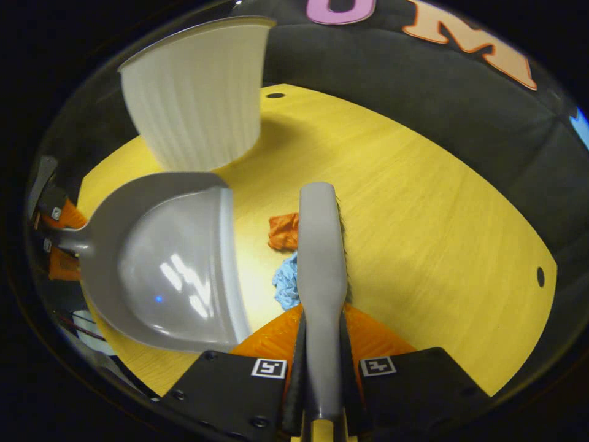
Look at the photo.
Q1. Depth comparison between the surface at (419,281) and the surface at (307,361): which is farther?
A) the surface at (307,361)
B) the surface at (419,281)
A1. B

Q2. How much farther away does the surface at (259,314) sit than the surface at (249,368)?
A) 1016 mm
B) 463 mm
C) 96 mm
D) 211 mm
A2. C

Q3. What's the depth of the surface at (425,311) in this frame?
A) 144 mm
B) 295 mm
A3. A

Q4. distance camera the surface at (272,365)
A) 33 mm
B) 60 mm
C) 112 mm
D) 18 mm
A4. B

Q5. depth of the surface at (285,272)
A) 164 mm
B) 579 mm
C) 308 mm
D) 87 mm
A5. A

Q6. Between the surface at (419,281) and the surface at (285,272), how far is it?
A) 132 mm
B) 191 mm
C) 91 mm
D) 278 mm
A6. A

Q7. What is the distance between the surface at (249,368) and the surface at (425,311), measured point to point?
A) 36 mm
B) 16 mm
C) 78 mm
D) 171 mm
A7. D

Q8. What is the true 3D distance from the surface at (259,314) to the surface at (272,365)?
A) 51 mm
B) 99 mm
C) 192 mm
A8. B

